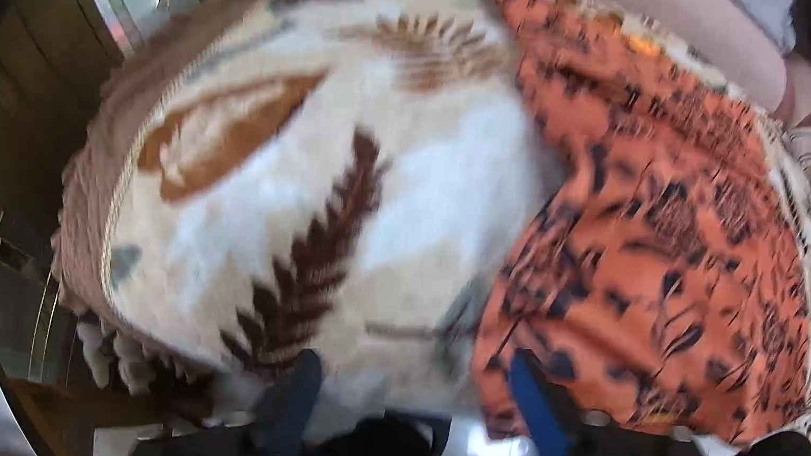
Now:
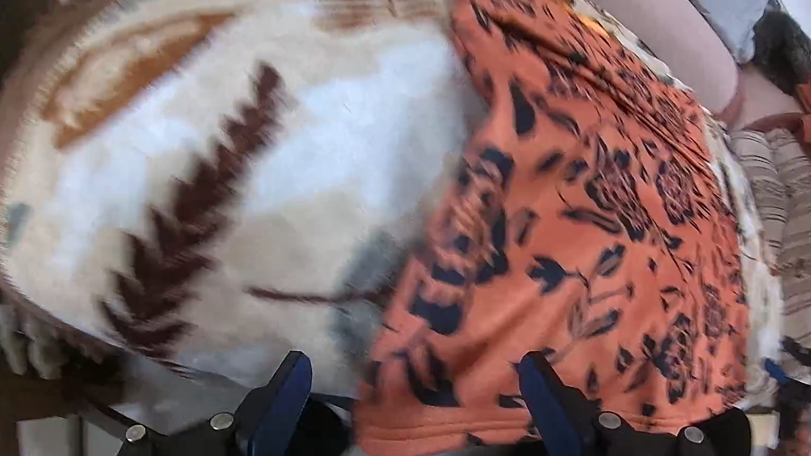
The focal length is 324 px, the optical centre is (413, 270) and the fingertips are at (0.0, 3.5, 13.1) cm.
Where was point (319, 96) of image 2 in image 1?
[412, 160]
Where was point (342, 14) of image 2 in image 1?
[417, 73]
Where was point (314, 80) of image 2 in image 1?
[404, 144]
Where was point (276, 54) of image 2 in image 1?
[365, 119]
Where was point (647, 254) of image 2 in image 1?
[705, 277]
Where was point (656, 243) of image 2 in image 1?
[713, 266]
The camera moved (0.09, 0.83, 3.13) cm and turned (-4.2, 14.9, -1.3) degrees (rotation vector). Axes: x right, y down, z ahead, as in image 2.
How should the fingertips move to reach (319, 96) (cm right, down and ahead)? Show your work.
In image 1: (412, 160)
Lens distortion: too large to triangulate
Depth ≈ 13.8 cm
Right of the camera ≈ -4.6 cm
Down from the camera ≈ -8.5 cm
Offset = (right, down, depth) − fingertips = (-4.6, -8.5, 13.8) − (0.0, 3.5, 13.1) = (-4.6, -12.0, 0.7) cm
Between the fingers? no
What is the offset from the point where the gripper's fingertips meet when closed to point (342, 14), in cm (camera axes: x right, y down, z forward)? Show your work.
In image 1: (417, 73)
Lens distortion: too large to triangulate
Depth ≈ 16.1 cm
Right of the camera ≈ -4.7 cm
Down from the camera ≈ -17.0 cm
Offset = (right, down, depth) − fingertips = (-4.7, -17.0, 16.1) − (0.0, 3.5, 13.1) = (-4.7, -20.5, 3.0) cm
Between the fingers? no
